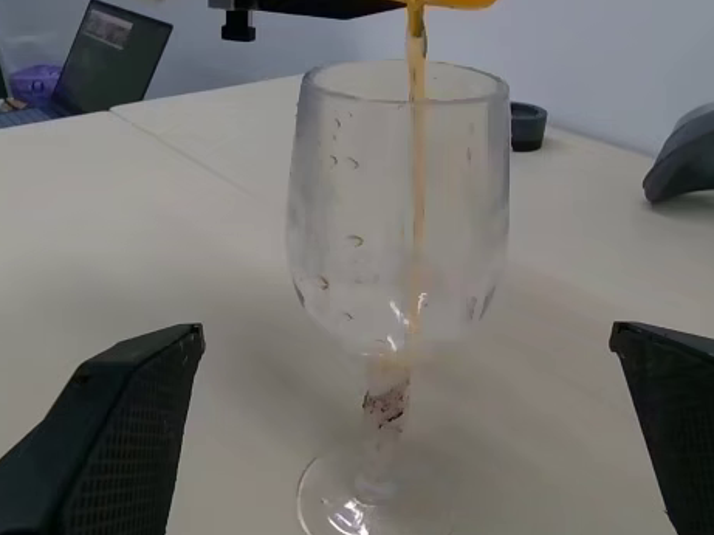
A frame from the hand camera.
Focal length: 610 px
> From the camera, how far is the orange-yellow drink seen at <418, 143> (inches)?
6.4
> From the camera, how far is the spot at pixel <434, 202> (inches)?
6.7
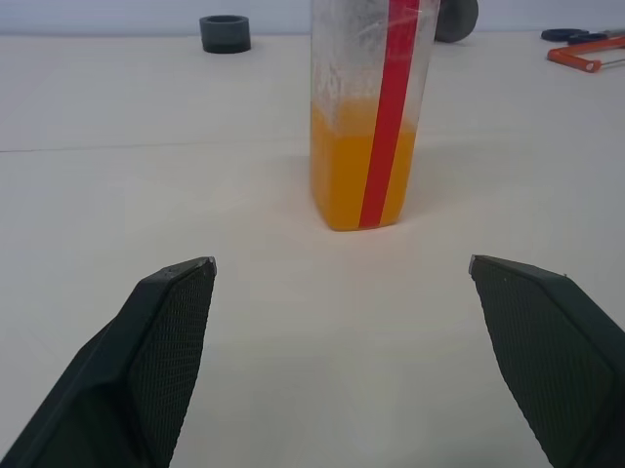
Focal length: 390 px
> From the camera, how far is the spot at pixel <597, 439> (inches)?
2.4
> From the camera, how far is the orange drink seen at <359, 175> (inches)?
7.3
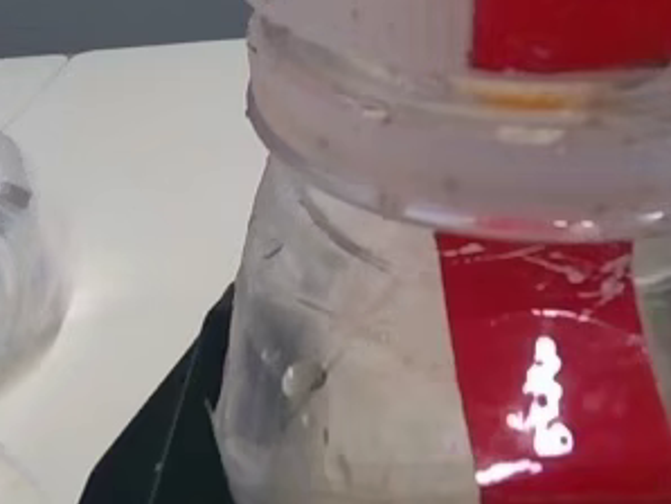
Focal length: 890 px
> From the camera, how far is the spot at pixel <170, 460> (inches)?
2.6
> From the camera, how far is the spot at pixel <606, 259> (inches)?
2.3
